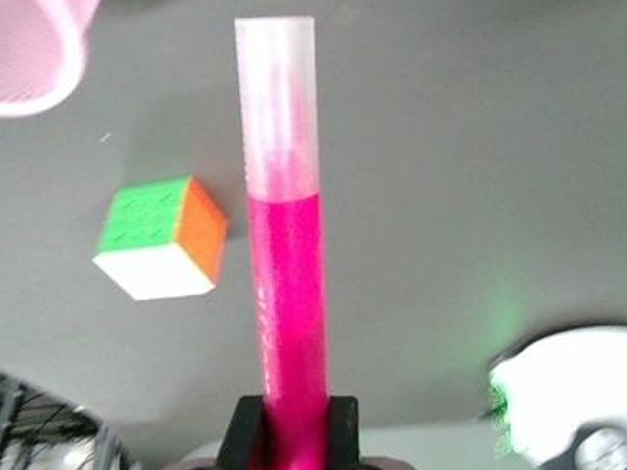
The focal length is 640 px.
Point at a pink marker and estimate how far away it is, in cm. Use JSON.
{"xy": [274, 46], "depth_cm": 12.1}
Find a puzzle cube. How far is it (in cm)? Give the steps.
Location: (161, 246)
Edges: (100, 244), (224, 232)
Apparent size = sqrt((224 - 100)^2 + (244 - 232)^2) = 125 px
Real size ≈ 9.0 cm
Depth = focal length * real size / apparent size = 640 * 9.0 / 125 = 46.1 cm
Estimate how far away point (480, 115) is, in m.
0.386
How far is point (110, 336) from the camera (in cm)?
67.6
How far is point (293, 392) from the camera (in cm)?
14.2
